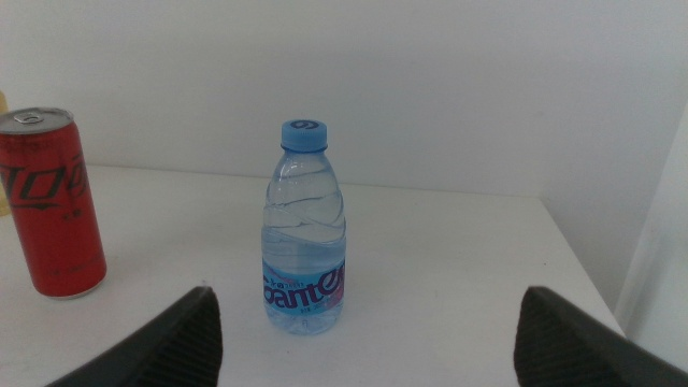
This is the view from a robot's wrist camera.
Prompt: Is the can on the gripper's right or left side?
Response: left

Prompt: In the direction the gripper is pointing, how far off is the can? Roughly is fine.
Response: approx. 241mm

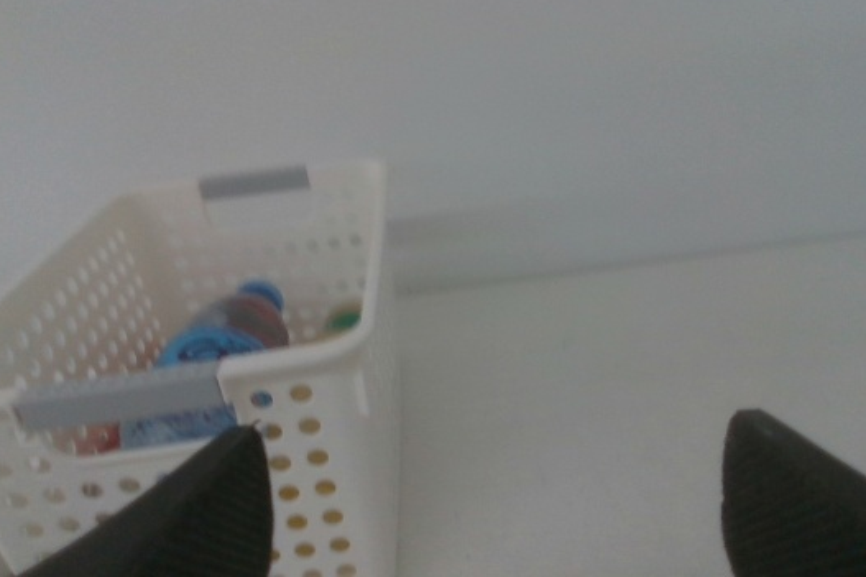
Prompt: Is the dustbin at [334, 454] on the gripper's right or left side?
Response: left

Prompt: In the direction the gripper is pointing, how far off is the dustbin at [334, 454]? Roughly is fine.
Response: approx. 150mm

